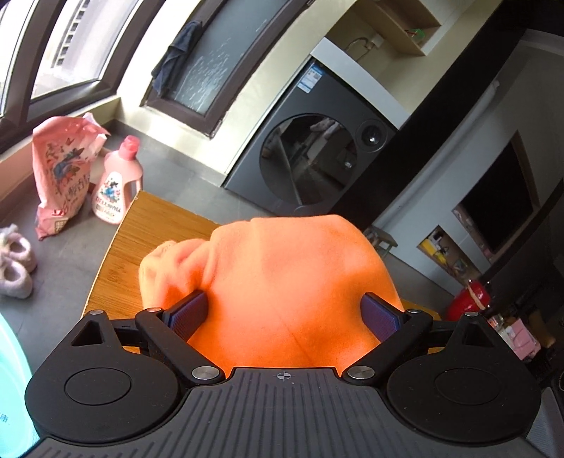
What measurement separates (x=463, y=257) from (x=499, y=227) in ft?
2.192

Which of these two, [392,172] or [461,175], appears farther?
[461,175]

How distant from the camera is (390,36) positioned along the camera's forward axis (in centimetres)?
142.5

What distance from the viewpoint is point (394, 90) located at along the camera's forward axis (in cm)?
150.1

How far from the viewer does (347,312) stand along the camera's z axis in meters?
0.132

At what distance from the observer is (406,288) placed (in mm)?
2101

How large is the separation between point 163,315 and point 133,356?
3.6 cm

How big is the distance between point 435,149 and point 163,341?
1729mm

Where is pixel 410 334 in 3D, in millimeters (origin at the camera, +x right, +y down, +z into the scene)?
(43, 34, 77)

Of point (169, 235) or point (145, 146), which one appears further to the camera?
point (145, 146)

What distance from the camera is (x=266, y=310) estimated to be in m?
0.125

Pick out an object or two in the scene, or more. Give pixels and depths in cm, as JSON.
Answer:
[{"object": "wooden table", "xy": [155, 225], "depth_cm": 20.2}]

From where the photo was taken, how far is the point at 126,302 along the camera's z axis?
13.9 cm

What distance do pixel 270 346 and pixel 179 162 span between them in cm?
138.2

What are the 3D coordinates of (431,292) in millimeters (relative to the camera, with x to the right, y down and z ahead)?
(1651, 647, 2531)

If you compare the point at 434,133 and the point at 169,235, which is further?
the point at 434,133

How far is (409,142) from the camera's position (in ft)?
4.367

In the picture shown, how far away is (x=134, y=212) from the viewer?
0.196 metres
